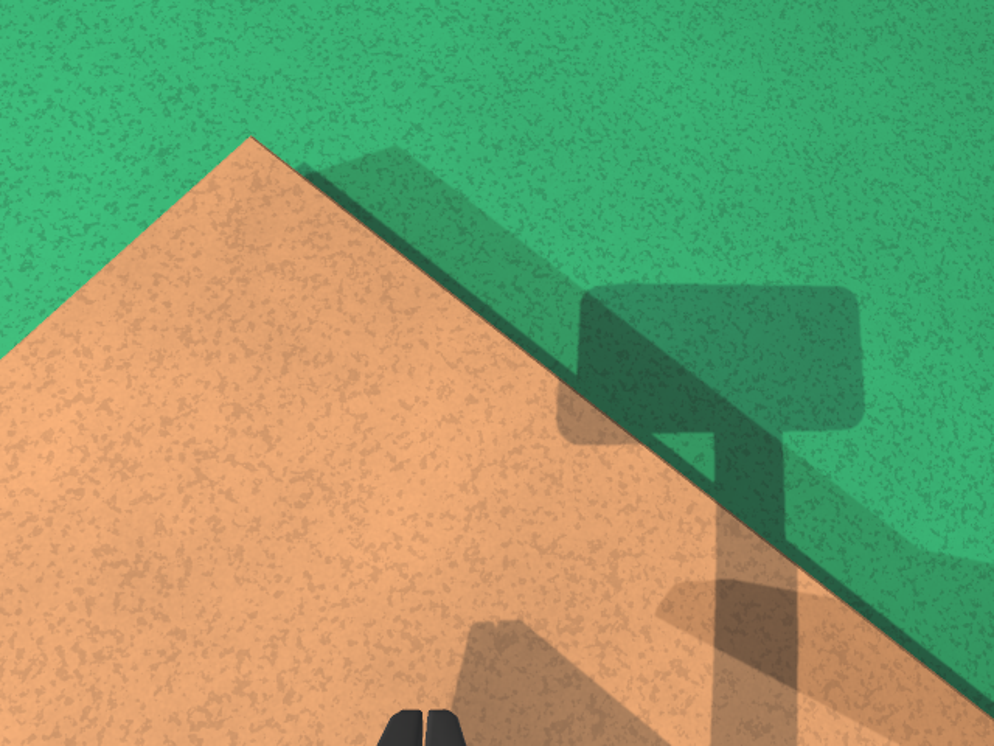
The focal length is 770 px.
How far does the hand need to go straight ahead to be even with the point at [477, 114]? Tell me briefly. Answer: Around 0.13 m forward.
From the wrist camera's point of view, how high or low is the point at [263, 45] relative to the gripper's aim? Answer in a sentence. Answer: You need 0.08 m up.
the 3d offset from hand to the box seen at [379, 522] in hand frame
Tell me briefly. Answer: Roughly 0.01 m left, 0.00 m up and 0.04 m forward.
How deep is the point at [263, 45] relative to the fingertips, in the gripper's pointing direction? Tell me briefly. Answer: 0.14 m.
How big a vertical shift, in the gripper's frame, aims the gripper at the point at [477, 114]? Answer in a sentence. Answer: Shift 0.06 m up to line up.
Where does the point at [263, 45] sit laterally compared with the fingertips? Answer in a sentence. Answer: I'd say 0.05 m left.
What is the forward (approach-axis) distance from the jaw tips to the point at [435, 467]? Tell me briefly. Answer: About 0.05 m.
